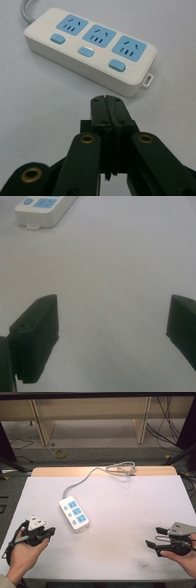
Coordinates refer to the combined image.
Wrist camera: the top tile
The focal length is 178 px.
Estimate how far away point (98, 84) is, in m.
0.23
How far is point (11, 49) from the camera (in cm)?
25.5
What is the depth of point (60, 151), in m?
0.18
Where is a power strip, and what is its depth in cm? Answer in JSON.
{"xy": [90, 45], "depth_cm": 22.0}
